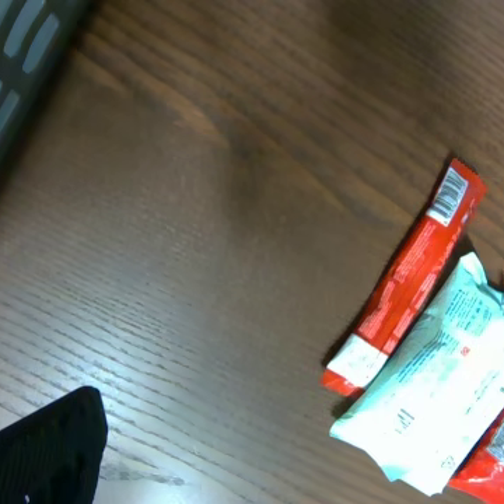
From the fingertips, the distance to the packet seen at (443, 389) comes to 18.8cm.
In the left-right direction, the red snack pouch seen at (405, 287) is displaced from the claw by 6.0cm right.
Along the tool axis, the red snack pouch seen at (405, 287) sits beyond the tool tip by 16.1cm.
